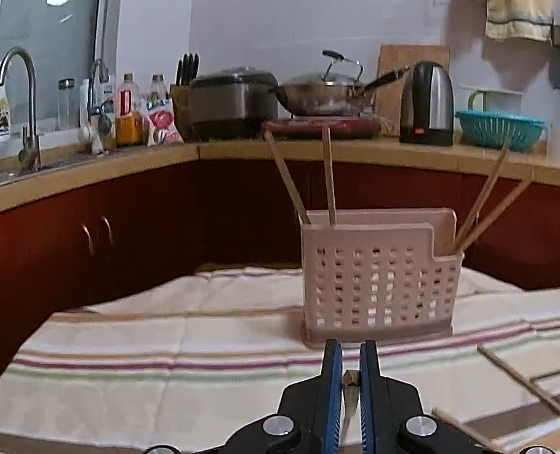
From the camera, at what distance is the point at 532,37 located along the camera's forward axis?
0.91 m

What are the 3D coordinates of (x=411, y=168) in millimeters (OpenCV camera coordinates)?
(282, -131, 787)

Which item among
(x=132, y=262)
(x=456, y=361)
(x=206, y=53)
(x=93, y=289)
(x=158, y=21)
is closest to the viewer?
(x=456, y=361)

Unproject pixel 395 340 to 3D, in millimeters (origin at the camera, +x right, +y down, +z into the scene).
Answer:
(132, 131, 411)

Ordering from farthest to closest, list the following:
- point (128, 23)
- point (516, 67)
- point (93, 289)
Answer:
1. point (128, 23)
2. point (516, 67)
3. point (93, 289)

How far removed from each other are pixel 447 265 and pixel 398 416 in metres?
0.35

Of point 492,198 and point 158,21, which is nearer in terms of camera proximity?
point 492,198

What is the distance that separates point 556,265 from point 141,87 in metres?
1.44

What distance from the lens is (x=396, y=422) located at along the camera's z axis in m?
0.07

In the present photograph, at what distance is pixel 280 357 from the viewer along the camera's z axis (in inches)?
15.87

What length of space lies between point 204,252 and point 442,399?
3.034 ft

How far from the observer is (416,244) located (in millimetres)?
377

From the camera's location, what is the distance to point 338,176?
0.88 m

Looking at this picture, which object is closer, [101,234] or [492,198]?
[492,198]

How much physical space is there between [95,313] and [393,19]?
1.33 m

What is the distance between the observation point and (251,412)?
32.2 cm

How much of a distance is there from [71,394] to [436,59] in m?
1.36

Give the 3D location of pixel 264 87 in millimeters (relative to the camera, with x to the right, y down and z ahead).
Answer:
(-65, -461, 1202)

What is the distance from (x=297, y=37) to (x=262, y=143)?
27.98 inches

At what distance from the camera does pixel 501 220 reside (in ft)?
2.34

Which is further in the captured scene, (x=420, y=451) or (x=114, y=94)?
(x=114, y=94)

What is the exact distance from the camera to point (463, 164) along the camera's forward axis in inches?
28.38

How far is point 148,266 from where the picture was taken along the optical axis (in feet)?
3.09
